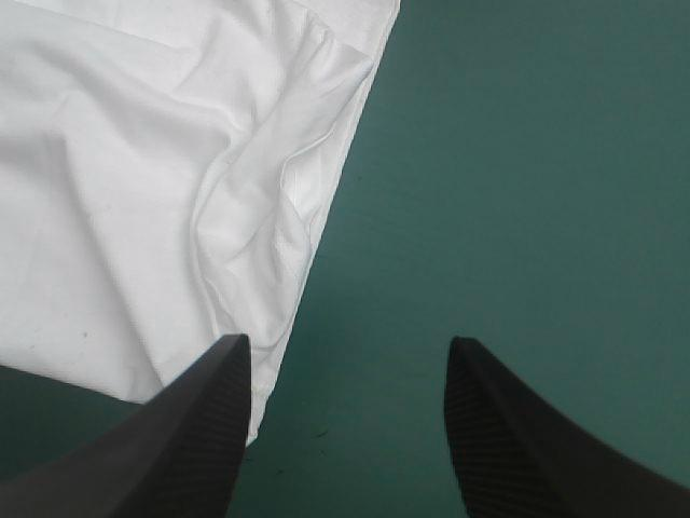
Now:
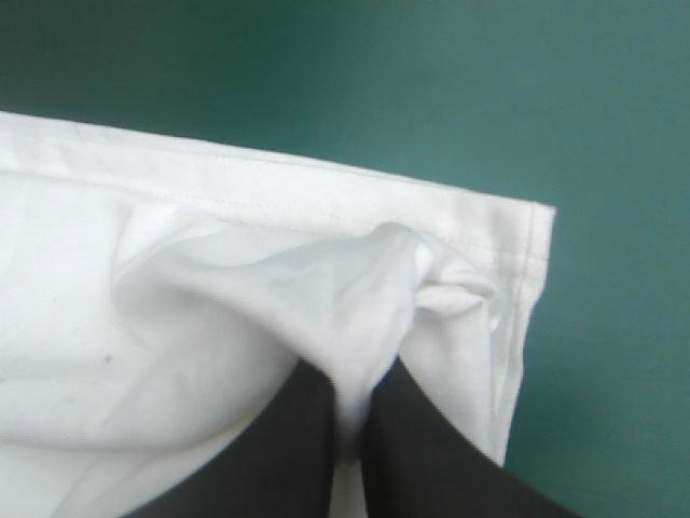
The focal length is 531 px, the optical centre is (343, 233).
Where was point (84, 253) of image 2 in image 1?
out of view
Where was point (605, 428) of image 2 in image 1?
[385, 104]
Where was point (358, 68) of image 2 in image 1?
out of view
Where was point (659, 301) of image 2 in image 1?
[414, 56]
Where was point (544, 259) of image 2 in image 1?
[370, 30]
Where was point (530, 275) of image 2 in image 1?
[363, 35]
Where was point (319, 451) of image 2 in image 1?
on the gripper
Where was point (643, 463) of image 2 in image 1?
[398, 119]
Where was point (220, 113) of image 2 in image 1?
out of view
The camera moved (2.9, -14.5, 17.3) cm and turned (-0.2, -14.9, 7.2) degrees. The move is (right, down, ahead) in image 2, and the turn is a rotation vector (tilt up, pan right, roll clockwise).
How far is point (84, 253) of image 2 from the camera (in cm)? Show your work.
In image 1: out of view, so can't triangulate
Depth by eye ≈ 15.6 cm
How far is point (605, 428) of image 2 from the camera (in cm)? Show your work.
In image 1: (385, 104)
Lens distortion: small
Without the rotation = (385, 104) rotated by (0.2, 14.9, -7.2) degrees = (512, 82)
Disparity in y = 82 - 428 = -346 px
Pixels from centre = 82 - 233 = -151 px
Depth = (focal length × move down - pixels from centre × move ahead) / disparity = (531 × (-14.5) - (-151) × 17.3) / (-346) = (-7699.5 - (-2612.3)) / (-346) = -5087.2 / (-346) = 14.7 cm
